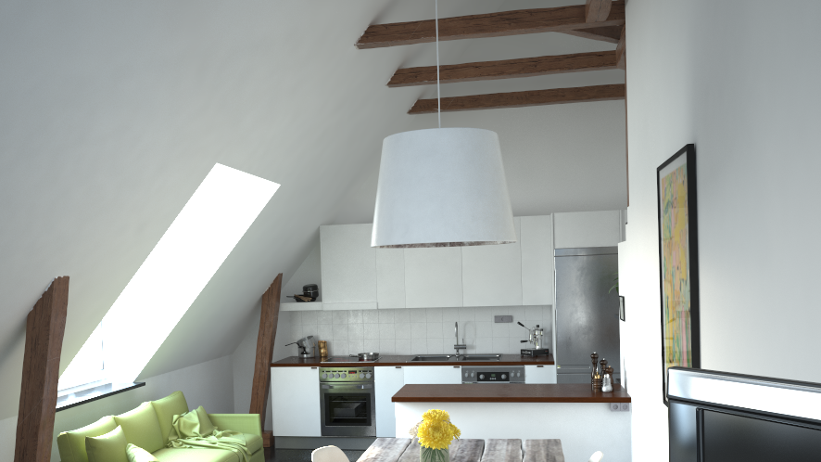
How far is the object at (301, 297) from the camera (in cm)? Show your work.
Endpoints: (287, 295), (316, 299)
Physical span ≈ 32.8 cm
Apparent span = sqrt((316 - 287)^2 + (299 - 295)^2) = 29 px
Focal length ≈ 820 px
Depth = focal length * physical span / apparent span = 820 * 32.8 / 29 = 927.4 cm
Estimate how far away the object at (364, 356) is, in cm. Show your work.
Endpoints: (349, 356), (378, 356)
Physical span ≈ 32.0 cm
Apparent span = 378 - 349 = 29 px
Depth = focal length * physical span / apparent span = 820 * 32.0 / 29 = 904.8 cm
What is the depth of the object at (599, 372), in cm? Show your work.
Endpoints: (596, 352), (597, 392)
Physical span ≈ 29.5 cm
Apparent span = sqrt((597 - 596)^2 + (392 - 352)^2) = 40 px
Depth = focal length * physical span / apparent span = 820 * 29.5 / 40 = 604.8 cm
